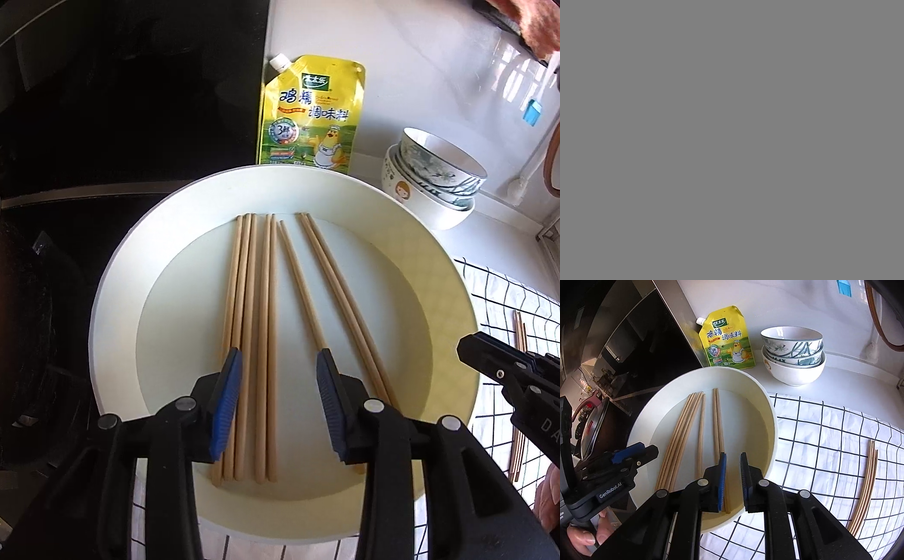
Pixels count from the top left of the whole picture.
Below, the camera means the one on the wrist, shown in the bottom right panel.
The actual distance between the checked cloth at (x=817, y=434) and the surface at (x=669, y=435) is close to 11 in.
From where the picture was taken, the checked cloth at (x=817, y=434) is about 8 in away.
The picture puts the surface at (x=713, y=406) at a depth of 10 in.
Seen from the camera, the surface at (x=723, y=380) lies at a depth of 10 in.
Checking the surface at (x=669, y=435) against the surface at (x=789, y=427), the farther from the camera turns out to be the surface at (x=669, y=435).
